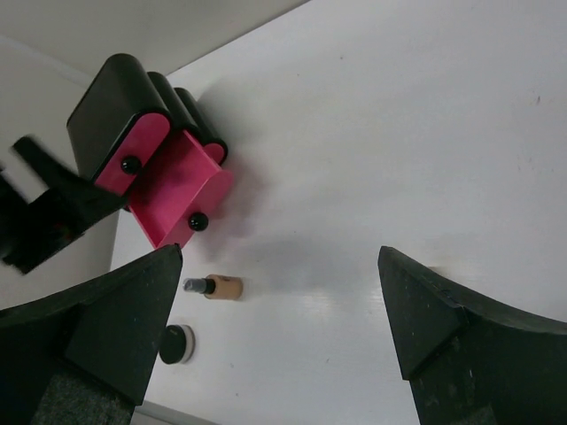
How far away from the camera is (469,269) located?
0.371 metres

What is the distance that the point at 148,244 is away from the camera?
71.2 cm

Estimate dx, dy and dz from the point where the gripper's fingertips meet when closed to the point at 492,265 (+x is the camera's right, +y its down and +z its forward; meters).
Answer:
(0.216, 0.038, 0.211)

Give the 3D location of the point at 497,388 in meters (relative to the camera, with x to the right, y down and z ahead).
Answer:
(0.039, 0.033, 0.064)

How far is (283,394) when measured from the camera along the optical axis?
1.511ft

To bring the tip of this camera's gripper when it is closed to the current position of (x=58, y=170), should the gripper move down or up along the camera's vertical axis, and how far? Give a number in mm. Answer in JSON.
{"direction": "up", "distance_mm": 59}

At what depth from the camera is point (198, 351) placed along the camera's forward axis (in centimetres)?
56.6

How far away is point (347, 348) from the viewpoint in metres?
0.426

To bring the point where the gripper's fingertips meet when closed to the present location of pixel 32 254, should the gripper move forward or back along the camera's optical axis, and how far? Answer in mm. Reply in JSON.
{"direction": "forward", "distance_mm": 179}

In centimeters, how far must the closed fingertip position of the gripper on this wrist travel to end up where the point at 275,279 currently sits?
37.3

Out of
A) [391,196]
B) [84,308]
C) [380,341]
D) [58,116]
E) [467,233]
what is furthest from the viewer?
[58,116]

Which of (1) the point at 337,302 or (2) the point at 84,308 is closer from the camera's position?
(2) the point at 84,308

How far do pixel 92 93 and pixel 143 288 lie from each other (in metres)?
0.609

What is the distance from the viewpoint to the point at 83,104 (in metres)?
0.609

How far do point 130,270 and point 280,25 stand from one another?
2.116ft

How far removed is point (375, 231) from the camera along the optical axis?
17.42 inches

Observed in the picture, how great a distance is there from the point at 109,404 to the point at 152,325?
0.031m

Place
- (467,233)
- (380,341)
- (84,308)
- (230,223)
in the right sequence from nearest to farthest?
(84,308) < (467,233) < (380,341) < (230,223)

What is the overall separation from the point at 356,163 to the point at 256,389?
0.346 meters

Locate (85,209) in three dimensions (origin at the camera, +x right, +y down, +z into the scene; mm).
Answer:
(-212, -1, 355)

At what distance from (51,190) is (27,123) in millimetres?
539

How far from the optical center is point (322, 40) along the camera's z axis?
0.572 m

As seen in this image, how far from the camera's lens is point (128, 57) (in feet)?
1.939

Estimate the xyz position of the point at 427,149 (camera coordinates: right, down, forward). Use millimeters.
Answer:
(169, -76, 429)

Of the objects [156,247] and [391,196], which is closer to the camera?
[391,196]

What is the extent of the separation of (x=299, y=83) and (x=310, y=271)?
1.021ft

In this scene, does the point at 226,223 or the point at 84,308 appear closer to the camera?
the point at 84,308
